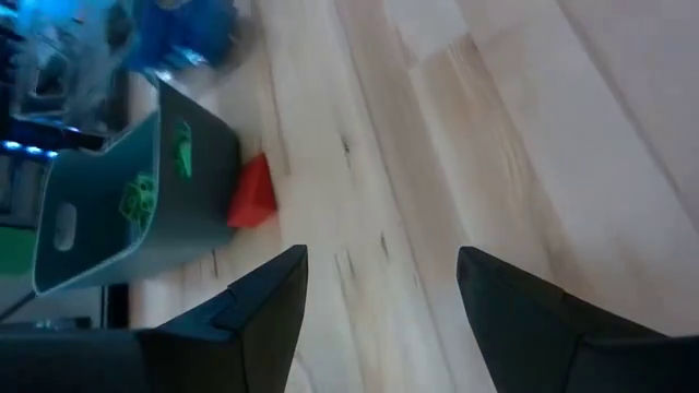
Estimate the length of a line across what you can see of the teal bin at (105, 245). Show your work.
Physical size ~ 22.8 cm
Edges: (33, 275), (234, 134)
Size in the image = sqrt((234 - 33)**2 + (275 - 134)**2) = 246 px
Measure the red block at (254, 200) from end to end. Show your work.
Physical size ~ 5.5 cm
Edges: (246, 227), (267, 164)
Size in the image = sqrt((267 - 246)**2 + (227 - 164)**2) = 66 px
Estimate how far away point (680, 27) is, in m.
0.157
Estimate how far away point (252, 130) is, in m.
0.315
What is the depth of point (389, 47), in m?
0.247
